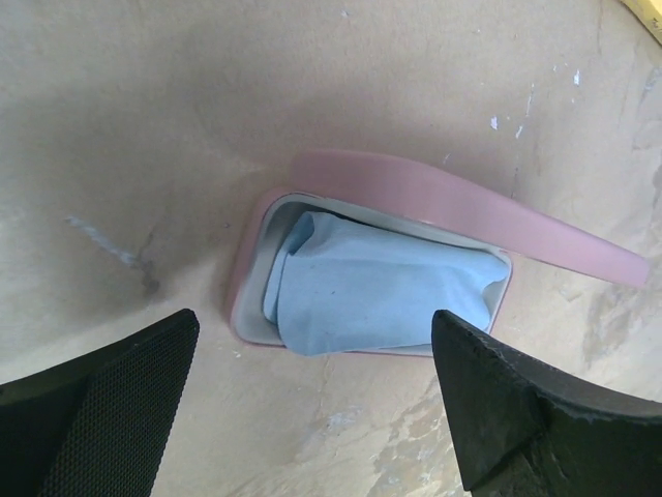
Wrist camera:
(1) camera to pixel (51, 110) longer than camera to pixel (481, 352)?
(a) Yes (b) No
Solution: a
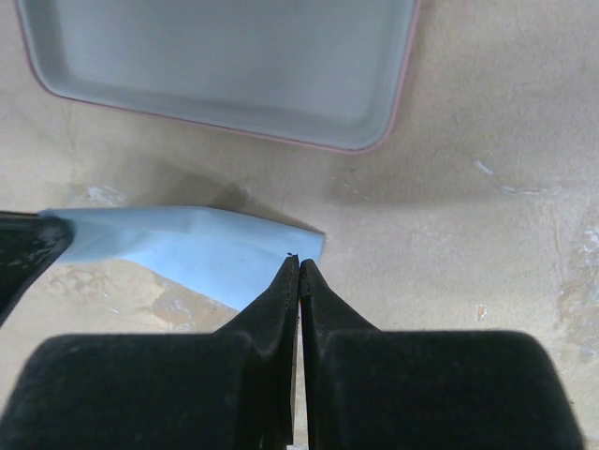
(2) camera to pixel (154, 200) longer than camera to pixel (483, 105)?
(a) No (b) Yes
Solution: b
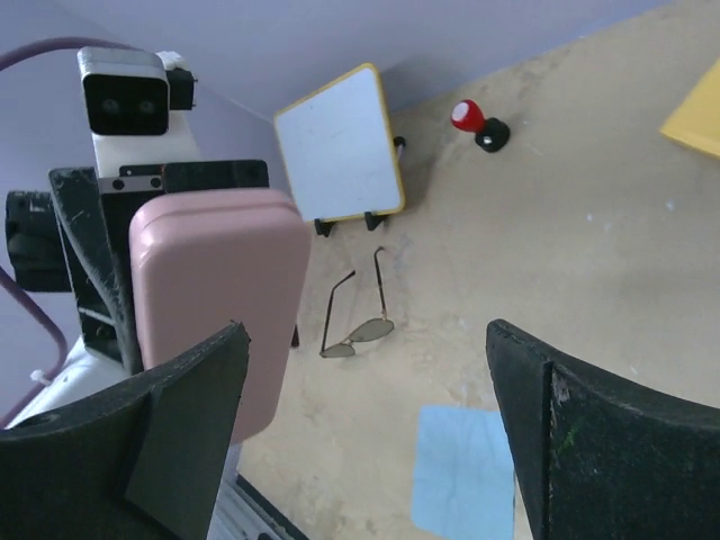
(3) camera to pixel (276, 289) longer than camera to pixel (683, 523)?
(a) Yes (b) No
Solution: a
